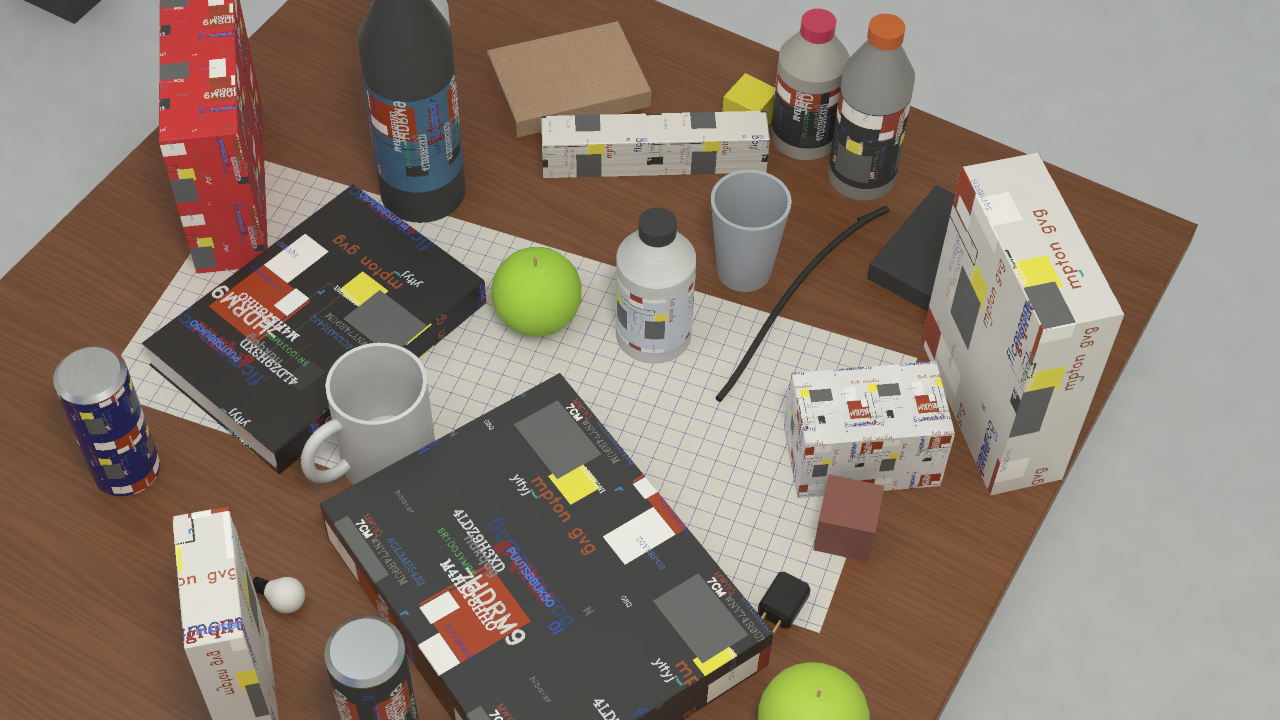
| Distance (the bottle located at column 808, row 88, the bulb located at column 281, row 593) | 62 cm |
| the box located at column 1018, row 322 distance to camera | 131 cm |
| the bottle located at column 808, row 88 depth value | 158 cm |
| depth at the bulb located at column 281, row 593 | 135 cm |
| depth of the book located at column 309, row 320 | 149 cm |
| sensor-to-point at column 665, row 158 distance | 162 cm |
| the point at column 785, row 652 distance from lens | 135 cm |
